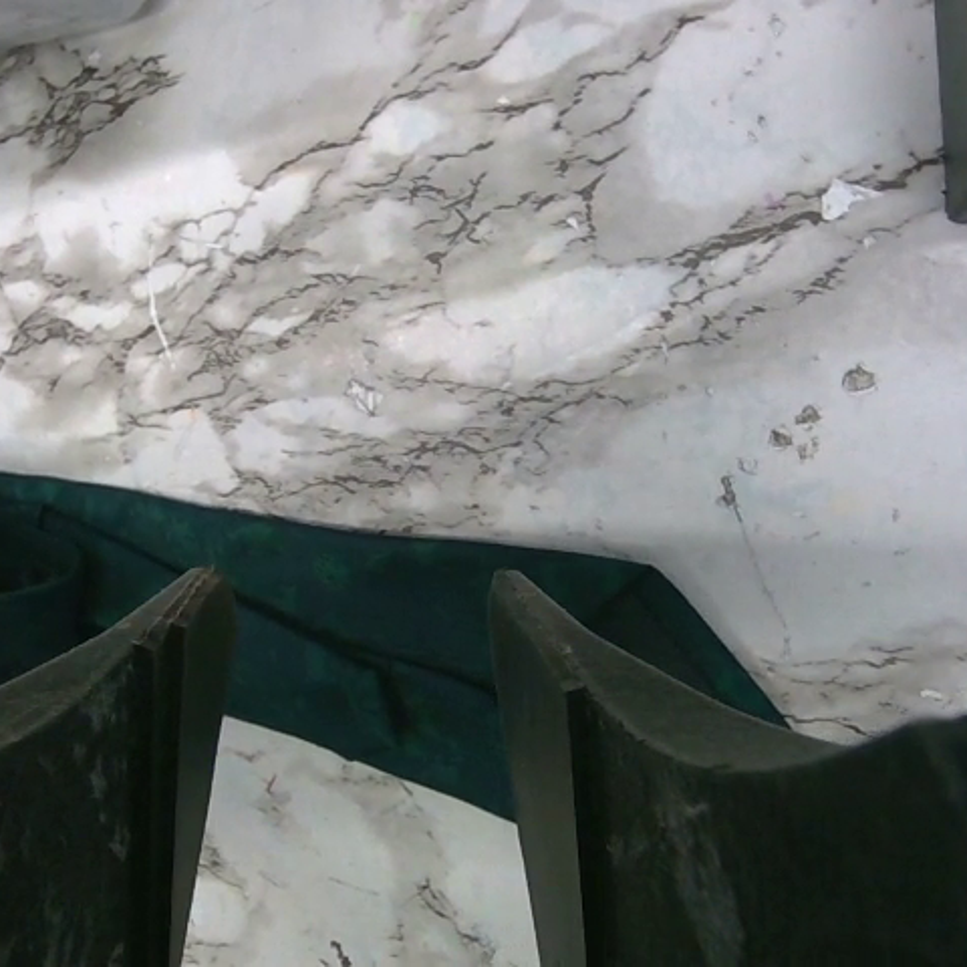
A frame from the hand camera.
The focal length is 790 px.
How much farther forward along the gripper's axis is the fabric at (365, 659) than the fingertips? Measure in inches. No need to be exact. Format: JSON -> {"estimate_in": 1}
